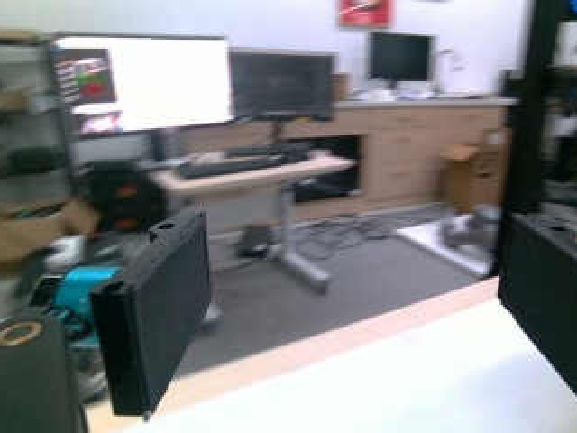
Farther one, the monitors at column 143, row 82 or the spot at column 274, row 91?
The spot at column 274, row 91
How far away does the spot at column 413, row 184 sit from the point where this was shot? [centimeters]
Approx. 323.3 cm
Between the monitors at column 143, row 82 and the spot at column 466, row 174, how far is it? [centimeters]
Approx. 232.4 cm
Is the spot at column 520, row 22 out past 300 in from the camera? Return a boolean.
False
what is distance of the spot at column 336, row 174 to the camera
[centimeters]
Approx. 300.8 cm
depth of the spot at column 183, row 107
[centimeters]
Approx. 167.4 cm
